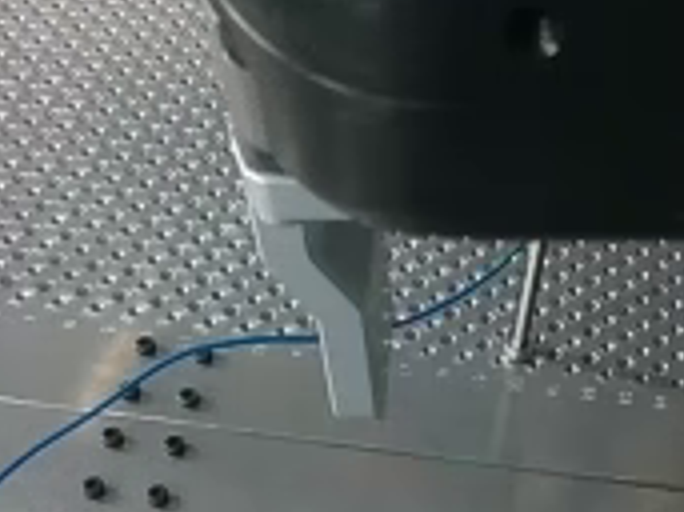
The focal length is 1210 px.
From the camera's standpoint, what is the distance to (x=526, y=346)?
663 millimetres

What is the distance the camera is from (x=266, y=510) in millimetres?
592

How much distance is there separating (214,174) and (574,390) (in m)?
0.262

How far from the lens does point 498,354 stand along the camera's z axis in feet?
2.181

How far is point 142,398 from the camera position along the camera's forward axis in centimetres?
63.9

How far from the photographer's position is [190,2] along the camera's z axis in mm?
883

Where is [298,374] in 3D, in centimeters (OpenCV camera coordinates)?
(-2.3, 6.3, 65.2)

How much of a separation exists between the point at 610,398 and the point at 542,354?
0.151 ft

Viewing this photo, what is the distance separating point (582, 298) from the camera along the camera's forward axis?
695 millimetres

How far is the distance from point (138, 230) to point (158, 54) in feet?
0.548

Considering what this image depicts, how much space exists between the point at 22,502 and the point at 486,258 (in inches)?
11.35

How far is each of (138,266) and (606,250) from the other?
10.75 inches

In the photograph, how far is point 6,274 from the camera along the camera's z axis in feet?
2.290

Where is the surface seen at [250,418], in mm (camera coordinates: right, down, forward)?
(-47, 83, 631)

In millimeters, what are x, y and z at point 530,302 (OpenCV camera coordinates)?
(99, 24, 635)

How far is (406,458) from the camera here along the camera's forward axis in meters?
0.615

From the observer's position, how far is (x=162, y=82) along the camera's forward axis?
2.689 feet

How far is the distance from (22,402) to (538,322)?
0.905 feet
